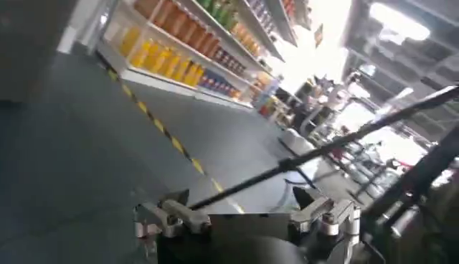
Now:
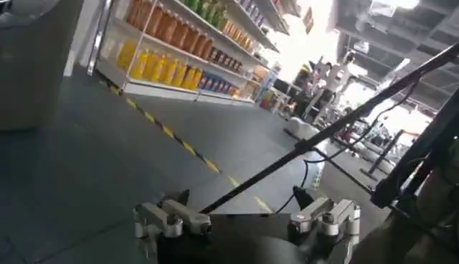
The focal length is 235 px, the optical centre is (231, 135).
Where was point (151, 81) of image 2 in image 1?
[151, 71]
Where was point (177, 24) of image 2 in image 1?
[186, 18]
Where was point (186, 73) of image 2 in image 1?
[187, 68]
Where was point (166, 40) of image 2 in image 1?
[172, 32]
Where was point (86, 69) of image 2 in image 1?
[86, 49]
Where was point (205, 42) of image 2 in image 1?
[211, 41]
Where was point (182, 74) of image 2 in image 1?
[184, 69]
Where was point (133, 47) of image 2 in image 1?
[137, 35]
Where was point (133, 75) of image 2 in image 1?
[133, 63]
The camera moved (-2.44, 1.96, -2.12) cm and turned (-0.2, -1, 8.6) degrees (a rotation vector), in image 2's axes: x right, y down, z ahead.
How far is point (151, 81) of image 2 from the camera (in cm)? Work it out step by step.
Same point in image 1: (151, 71)
Lens distortion: small
Corrected for the turn = (151, 71) rotated by (0.2, 1, -8.6) degrees = (147, 83)
Shift in x = 147 − 151 = -4 px, too small to triangulate
Depth by eye ≈ 176.1 cm
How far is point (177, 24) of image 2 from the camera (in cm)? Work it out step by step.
Same point in image 1: (186, 18)
Lens distortion: small
Corrected for the turn = (186, 18) rotated by (0.2, 1, -8.6) degrees = (173, 25)
Shift in x = 173 − 177 = -4 px, too small to triangulate
Depth by eye ≈ 168.4 cm
